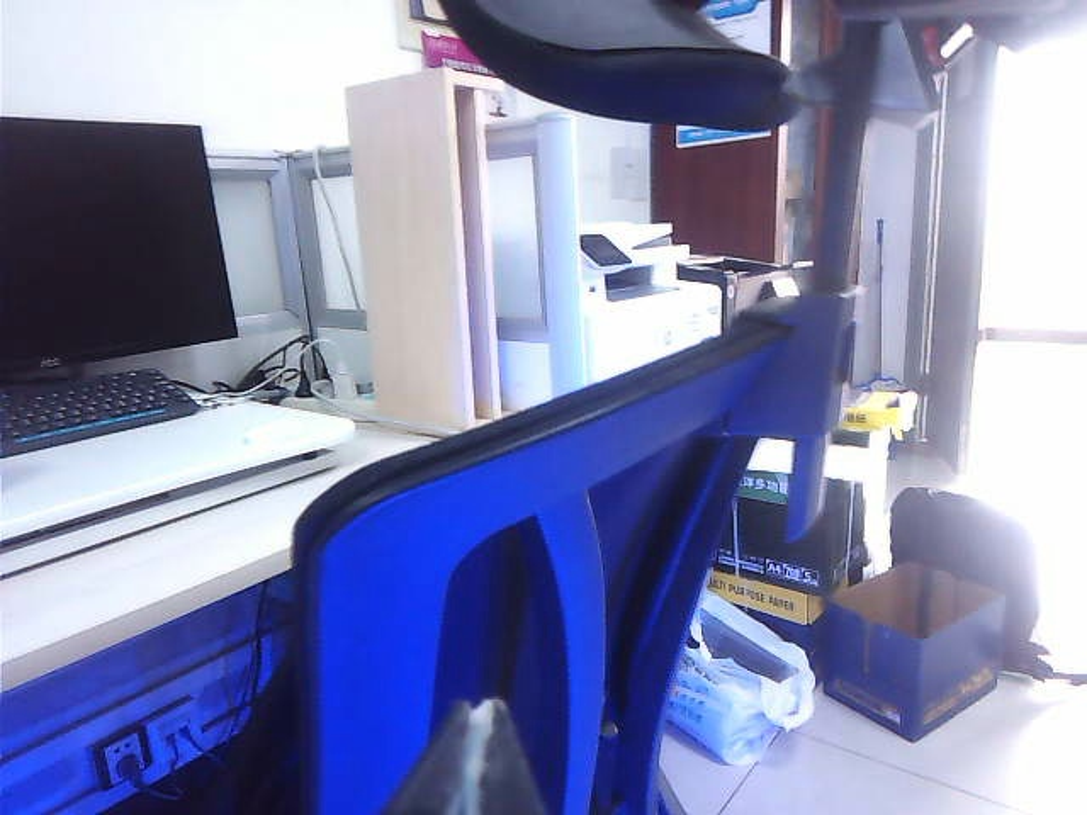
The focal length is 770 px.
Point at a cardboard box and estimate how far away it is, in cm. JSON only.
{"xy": [911, 646], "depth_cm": 143.3}
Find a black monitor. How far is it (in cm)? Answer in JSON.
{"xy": [111, 247], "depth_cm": 102.5}
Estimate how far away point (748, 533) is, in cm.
158.8
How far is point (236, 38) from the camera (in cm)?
122.6
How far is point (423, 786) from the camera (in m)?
0.080
